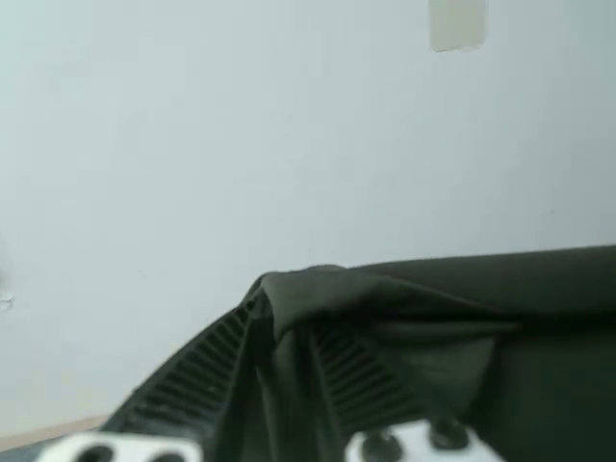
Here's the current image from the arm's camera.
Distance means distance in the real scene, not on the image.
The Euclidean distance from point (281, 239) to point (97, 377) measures 28.0 cm.
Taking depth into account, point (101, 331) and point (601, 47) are 63.4 cm apart.
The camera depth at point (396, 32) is 44.0 cm.
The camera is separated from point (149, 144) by 44.7 cm.
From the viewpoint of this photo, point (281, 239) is 49.3 cm away.
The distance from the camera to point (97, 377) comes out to 52.4 cm.
